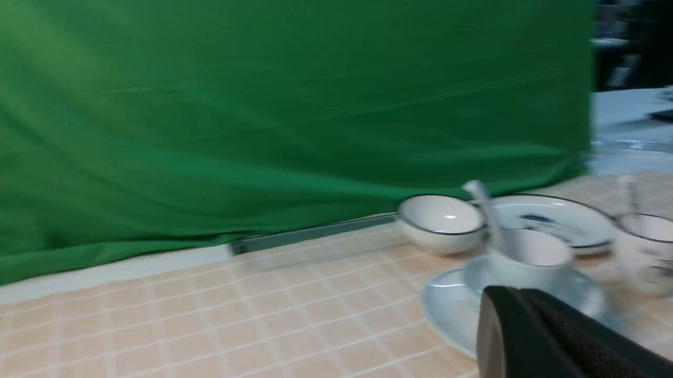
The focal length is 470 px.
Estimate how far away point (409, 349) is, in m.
0.443
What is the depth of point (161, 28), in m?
0.537
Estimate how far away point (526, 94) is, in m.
0.788
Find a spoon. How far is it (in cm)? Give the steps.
Location: (475, 188)
Edges: (470, 180), (504, 242)
Size in pixels = √((504 − 470)² + (242 − 180)²) = 71 px
Real size ≈ 7.0 cm
Distance = focal length × real size / size in pixels = 470 × 7.0 / 71 = 46.3 cm
